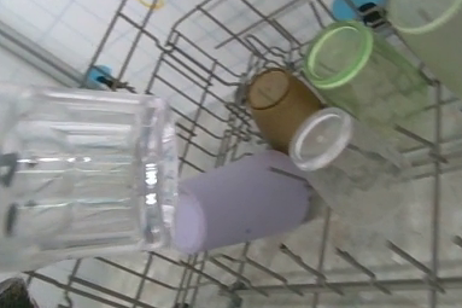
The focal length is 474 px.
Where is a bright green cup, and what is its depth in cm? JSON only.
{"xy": [367, 69], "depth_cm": 37.3}
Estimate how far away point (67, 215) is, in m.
0.174
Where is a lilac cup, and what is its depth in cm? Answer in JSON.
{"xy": [240, 202], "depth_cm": 41.3}
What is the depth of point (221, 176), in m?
0.420
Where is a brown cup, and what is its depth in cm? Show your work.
Position in the image: (282, 105)
Endpoints: (259, 129), (299, 78)
Apparent size = √((299 − 259)² + (129 − 78)²) = 65 px
True size ≈ 6.2 cm
Distance = focal length × true size / apparent size = 474 × 6.2 / 65 = 45.2 cm
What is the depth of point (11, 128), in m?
0.172
